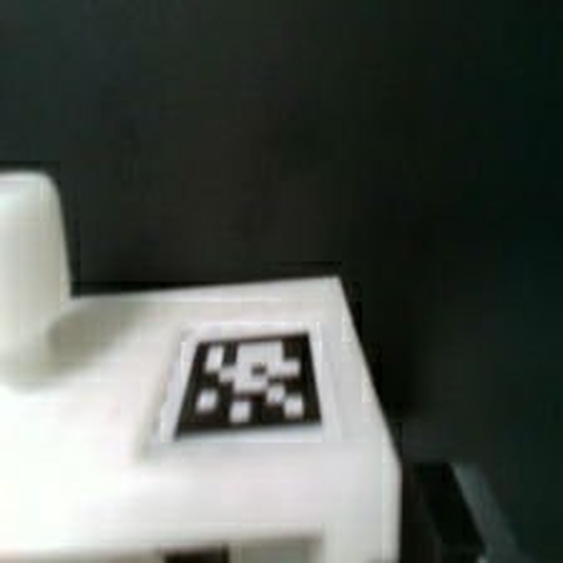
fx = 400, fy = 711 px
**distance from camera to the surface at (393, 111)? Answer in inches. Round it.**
Looks like 3 inches.

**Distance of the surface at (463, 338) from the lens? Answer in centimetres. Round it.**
9 centimetres or so.

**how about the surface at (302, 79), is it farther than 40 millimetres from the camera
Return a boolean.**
true

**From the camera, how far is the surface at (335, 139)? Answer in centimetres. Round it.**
Its depth is about 8 centimetres.

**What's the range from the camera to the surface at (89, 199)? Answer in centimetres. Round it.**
8 centimetres from the camera.

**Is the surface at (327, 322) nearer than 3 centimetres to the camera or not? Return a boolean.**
false

